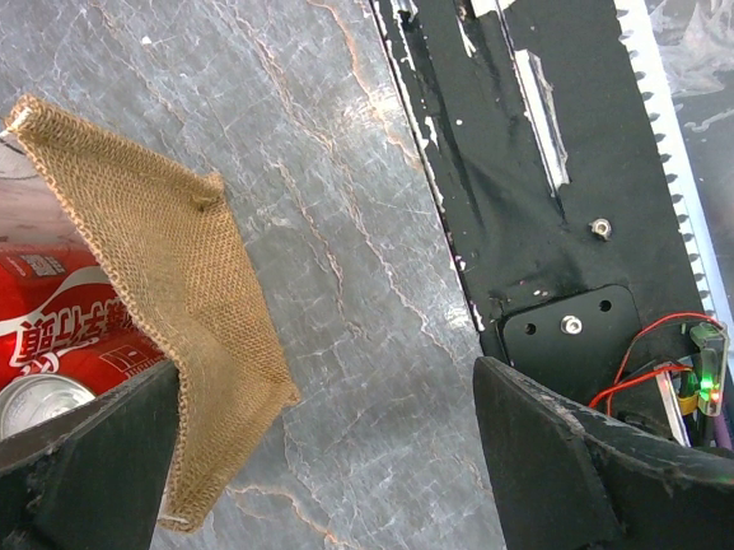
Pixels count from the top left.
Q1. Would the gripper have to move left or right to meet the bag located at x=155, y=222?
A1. Left, I think.

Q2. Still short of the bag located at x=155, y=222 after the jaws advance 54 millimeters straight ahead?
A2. Yes

